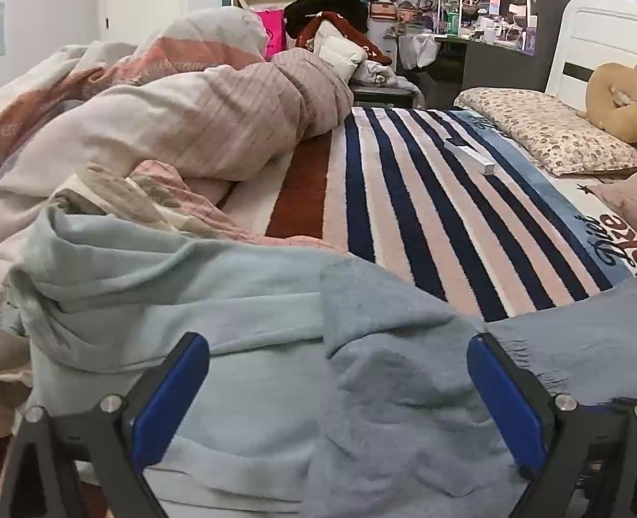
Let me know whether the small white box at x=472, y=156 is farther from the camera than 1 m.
no
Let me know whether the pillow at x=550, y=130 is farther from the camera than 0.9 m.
no
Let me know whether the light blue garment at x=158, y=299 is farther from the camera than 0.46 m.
no
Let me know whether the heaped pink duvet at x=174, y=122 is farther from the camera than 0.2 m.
yes
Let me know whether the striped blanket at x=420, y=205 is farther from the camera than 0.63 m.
no
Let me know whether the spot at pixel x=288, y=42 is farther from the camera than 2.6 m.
no
